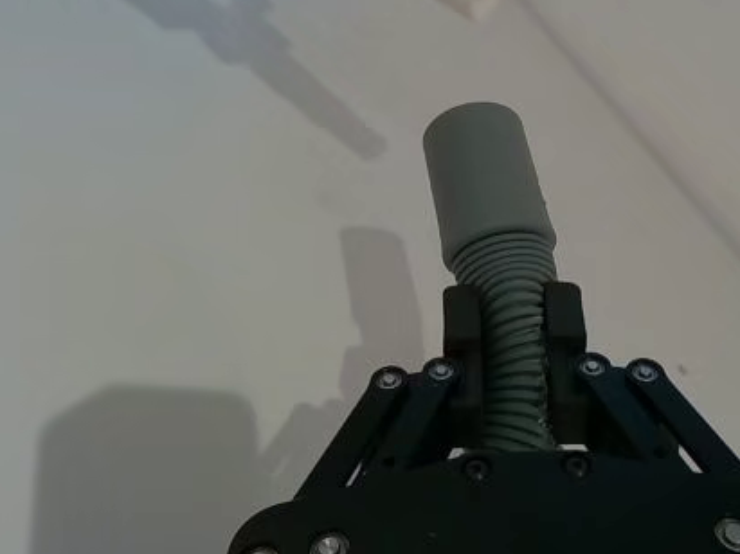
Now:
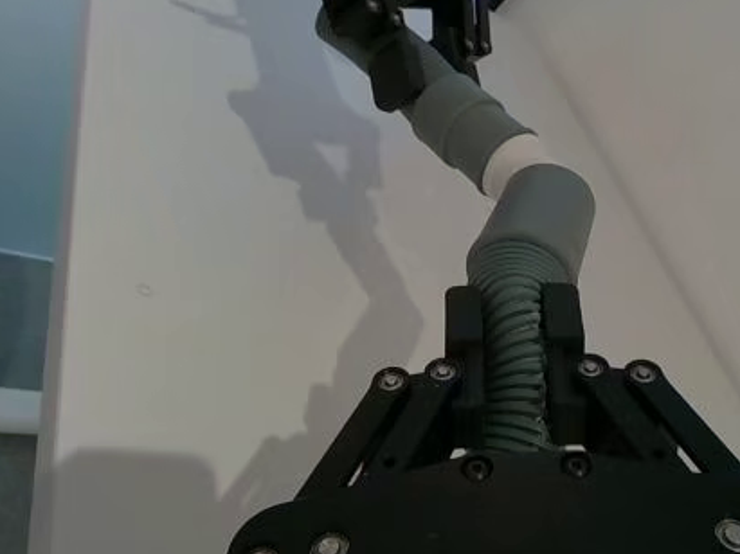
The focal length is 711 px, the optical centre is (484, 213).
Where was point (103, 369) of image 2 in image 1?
out of view
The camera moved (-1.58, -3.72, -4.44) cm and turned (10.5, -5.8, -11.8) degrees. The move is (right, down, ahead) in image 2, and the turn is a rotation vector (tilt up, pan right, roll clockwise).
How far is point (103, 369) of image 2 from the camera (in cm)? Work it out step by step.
Match in image 1: out of view, so can't triangulate
Depth by eye ≈ 25.2 cm
